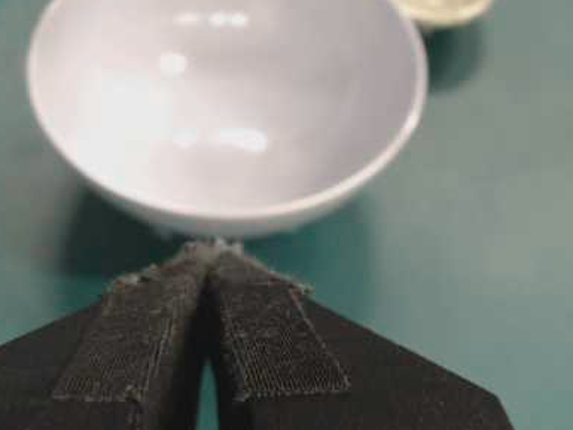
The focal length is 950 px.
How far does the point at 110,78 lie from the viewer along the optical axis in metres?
0.347

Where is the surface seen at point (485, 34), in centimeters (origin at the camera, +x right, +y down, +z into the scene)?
(8.3, -7.5, 40.7)

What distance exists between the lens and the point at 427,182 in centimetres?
36.1

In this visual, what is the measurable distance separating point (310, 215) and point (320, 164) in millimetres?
56

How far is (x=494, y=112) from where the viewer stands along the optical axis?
1.256 ft

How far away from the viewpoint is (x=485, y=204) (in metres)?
0.357

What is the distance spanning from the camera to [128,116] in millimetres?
351

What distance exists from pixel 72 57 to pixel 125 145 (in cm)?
3.7

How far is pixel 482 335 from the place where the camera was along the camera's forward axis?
0.326m

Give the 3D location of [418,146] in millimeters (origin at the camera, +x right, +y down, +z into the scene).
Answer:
(51, -26, 370)

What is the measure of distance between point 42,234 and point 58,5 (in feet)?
0.265

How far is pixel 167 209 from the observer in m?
0.279

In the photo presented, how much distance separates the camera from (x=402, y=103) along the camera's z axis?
31.8 cm

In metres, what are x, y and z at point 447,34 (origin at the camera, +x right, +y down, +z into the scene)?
(0.067, -0.075, 0.405)

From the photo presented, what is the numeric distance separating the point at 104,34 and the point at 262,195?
0.083 metres

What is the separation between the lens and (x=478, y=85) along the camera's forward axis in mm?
391

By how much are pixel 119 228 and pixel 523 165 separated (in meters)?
0.154

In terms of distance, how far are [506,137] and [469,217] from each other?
4.3 centimetres
